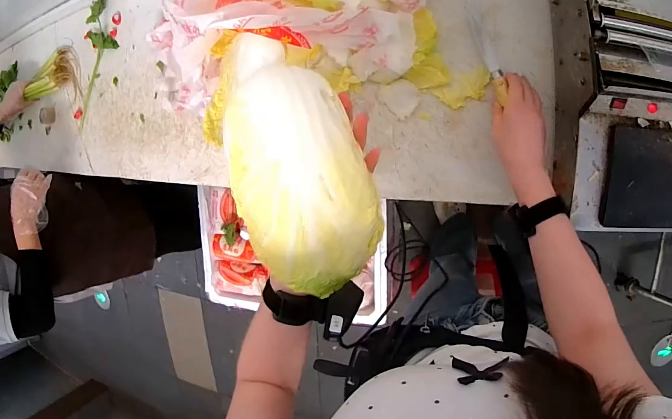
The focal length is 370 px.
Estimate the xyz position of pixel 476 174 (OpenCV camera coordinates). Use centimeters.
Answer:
(20.2, -4.8, 50.5)

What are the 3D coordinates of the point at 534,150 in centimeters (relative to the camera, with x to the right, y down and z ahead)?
(23.2, -6.7, 38.6)

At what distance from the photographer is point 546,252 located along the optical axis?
1.145 ft

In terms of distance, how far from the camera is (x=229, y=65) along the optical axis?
18.69 inches

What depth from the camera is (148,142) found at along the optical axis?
665 mm

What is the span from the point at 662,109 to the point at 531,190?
0.701 feet

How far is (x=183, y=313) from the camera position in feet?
5.981

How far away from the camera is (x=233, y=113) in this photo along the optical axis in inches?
9.95

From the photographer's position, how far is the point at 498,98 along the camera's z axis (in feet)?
1.415

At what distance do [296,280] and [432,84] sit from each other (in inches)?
14.25

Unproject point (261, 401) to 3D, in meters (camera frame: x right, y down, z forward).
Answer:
(-0.082, 0.209, 0.357)

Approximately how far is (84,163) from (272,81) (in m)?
0.743

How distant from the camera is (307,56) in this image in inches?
19.76

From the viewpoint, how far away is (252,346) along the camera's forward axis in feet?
1.233

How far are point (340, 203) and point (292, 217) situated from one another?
0.032 meters

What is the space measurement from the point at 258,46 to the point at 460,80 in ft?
0.947

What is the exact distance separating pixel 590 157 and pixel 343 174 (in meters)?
0.320

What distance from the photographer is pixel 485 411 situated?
0.217 meters
